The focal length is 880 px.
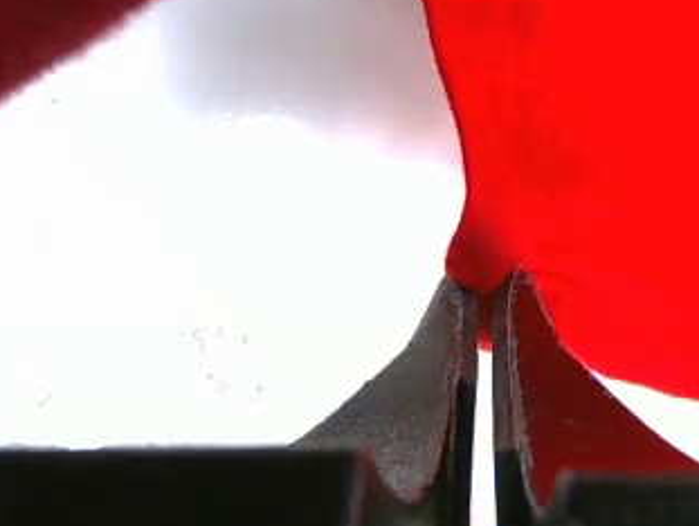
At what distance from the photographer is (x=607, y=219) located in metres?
0.200

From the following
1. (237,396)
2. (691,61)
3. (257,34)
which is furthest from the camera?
(237,396)

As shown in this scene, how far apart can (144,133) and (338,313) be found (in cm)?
5.8

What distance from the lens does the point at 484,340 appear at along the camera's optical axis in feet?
0.407

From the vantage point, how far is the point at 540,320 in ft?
0.389

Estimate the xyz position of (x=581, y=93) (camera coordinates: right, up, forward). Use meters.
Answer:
(0.049, 0.036, 0.179)

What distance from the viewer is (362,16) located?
0.158m

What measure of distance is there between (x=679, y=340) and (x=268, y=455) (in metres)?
0.213

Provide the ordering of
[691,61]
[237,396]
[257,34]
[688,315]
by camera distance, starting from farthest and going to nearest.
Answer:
[688,315] → [237,396] → [691,61] → [257,34]

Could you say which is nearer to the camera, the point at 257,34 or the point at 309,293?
the point at 257,34

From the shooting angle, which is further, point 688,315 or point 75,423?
point 688,315

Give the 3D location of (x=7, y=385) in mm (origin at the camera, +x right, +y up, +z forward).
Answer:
(-66, -24, 188)

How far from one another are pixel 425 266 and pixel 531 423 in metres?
0.110

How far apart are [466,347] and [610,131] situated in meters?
0.095

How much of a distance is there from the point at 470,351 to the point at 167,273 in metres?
0.086

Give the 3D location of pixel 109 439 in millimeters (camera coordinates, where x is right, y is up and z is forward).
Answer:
(-50, -37, 202)

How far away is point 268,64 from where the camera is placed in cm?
16.0

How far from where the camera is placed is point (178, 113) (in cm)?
16.2

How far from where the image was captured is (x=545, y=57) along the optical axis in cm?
17.3

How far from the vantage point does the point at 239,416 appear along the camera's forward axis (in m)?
0.207

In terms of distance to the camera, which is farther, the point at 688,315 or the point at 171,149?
the point at 688,315

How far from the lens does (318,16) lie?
157mm

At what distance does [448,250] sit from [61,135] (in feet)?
0.247
